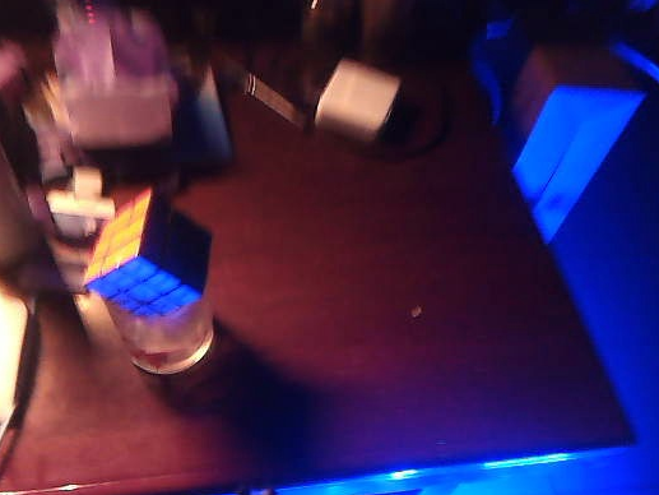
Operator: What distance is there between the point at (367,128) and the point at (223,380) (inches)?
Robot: 12.9 inches
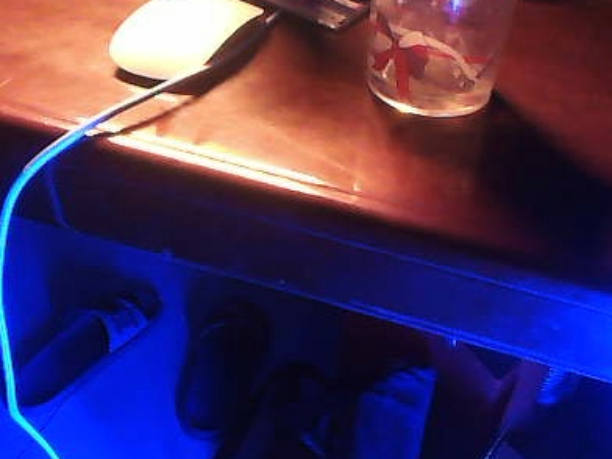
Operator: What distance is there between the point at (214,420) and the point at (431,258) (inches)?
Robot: 36.7 inches
